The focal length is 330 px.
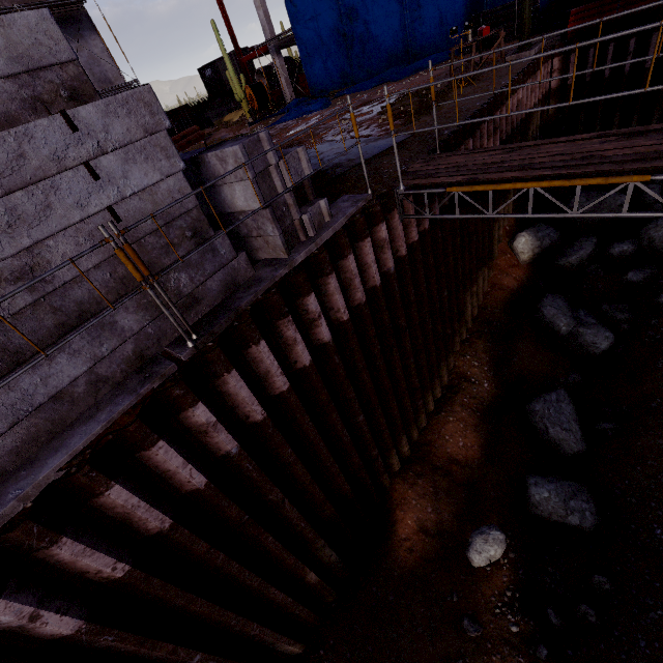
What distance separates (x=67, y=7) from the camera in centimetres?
1881

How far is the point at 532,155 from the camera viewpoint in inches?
187

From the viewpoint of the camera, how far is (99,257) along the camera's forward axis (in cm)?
318

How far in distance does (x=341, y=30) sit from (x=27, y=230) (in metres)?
24.7

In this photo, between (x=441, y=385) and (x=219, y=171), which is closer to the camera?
(x=219, y=171)

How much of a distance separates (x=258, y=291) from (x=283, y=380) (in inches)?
48.3

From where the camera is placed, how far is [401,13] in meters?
17.8

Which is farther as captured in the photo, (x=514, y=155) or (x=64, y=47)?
(x=514, y=155)

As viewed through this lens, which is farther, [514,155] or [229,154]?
[514,155]

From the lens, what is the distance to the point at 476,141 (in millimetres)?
7887

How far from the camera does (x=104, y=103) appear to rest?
9.79 feet

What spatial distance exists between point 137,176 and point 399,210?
13.0ft

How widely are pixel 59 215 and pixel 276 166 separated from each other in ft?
8.15

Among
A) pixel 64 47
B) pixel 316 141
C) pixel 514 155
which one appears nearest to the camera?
pixel 64 47

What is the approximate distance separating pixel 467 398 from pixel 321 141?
9.00 meters

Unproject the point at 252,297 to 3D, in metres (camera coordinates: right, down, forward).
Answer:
(-0.99, -0.42, 4.13)

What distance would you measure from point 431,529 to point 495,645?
207 centimetres

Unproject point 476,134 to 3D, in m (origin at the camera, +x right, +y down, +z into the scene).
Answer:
(3.40, -4.64, 7.79)

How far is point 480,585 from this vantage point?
680 cm

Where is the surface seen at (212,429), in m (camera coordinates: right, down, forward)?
(-1.34, 1.10, 3.74)

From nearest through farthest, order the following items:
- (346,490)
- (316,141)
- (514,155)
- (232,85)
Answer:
1. (514,155)
2. (346,490)
3. (316,141)
4. (232,85)

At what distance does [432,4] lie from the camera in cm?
1684

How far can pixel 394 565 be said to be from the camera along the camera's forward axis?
23.9 ft
